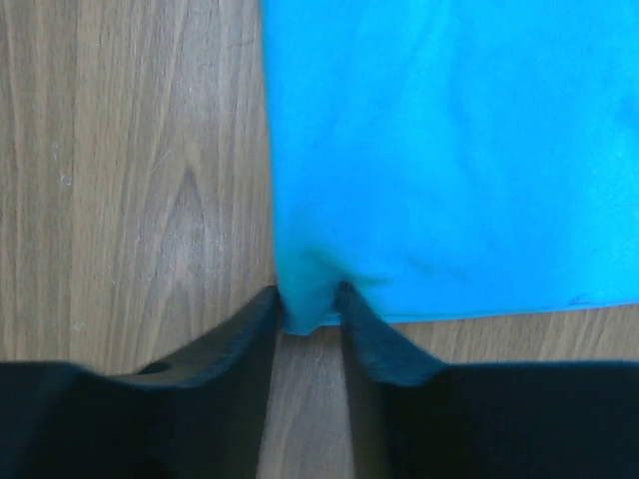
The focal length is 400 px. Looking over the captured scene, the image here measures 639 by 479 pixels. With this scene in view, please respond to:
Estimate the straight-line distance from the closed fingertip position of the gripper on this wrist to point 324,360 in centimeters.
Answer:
3.1

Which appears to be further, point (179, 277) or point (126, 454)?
point (179, 277)

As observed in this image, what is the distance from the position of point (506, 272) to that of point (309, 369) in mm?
86

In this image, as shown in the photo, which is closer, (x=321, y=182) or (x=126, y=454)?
(x=126, y=454)

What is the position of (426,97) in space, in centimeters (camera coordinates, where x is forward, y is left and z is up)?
(13.8, -3.7, 5.1)

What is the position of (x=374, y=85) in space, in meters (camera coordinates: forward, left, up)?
(0.137, -0.019, 0.055)

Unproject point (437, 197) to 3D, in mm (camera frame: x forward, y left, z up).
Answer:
(143, -42, 16)

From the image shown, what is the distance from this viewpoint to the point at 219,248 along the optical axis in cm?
15.2

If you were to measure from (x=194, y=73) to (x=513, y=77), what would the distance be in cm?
11.3

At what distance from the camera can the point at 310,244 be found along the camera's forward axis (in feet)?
0.481

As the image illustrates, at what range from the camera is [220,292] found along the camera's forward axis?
15.6cm

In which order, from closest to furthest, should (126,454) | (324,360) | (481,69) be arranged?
(126,454)
(481,69)
(324,360)

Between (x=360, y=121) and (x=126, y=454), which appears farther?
(x=360, y=121)

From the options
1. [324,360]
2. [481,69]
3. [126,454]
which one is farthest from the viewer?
[324,360]

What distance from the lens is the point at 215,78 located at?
0.142 m

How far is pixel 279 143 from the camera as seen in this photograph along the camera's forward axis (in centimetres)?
14.2

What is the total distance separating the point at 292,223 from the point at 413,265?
0.048m

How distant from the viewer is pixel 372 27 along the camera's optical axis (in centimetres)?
13.5

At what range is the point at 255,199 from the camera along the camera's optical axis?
0.149m

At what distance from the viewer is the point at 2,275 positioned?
0.157 meters

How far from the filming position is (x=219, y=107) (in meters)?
0.143

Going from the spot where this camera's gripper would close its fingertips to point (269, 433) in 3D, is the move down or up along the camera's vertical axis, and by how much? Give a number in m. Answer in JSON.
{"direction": "down", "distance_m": 0.062}

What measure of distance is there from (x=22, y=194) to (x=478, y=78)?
17.5 centimetres

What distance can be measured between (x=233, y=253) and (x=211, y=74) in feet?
0.217

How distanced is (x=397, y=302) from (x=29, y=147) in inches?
5.97

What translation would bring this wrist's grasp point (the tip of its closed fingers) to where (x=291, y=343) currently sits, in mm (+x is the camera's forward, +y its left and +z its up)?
(10, 7, -22)

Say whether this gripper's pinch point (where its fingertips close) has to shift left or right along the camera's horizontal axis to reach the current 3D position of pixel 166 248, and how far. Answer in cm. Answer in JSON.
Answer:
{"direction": "left", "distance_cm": 5.5}
